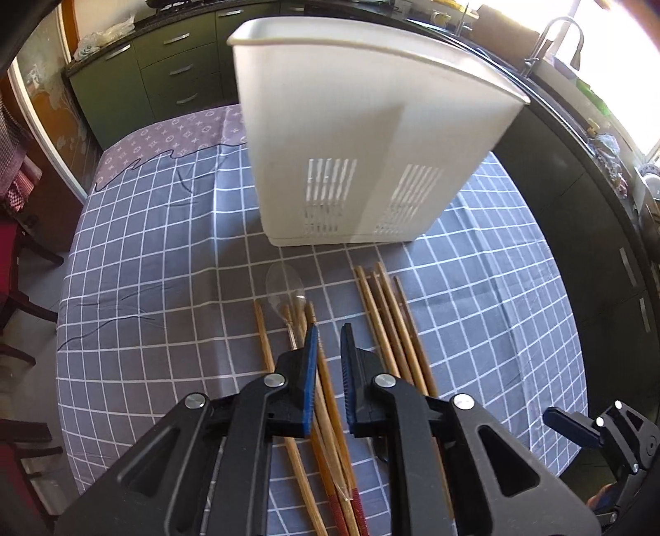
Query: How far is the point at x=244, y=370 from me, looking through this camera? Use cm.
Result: 16.0 centimeters
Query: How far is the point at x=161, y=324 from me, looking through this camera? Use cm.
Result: 16.4 centimeters
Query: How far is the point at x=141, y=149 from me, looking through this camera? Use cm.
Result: 23.9 centimeters
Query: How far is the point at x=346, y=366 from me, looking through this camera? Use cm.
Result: 9.2 centimeters
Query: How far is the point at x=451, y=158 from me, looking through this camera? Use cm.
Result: 11.9 centimeters
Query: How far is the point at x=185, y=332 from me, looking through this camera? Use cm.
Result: 16.4 centimeters
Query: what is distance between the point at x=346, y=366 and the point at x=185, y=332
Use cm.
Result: 13.5 centimeters
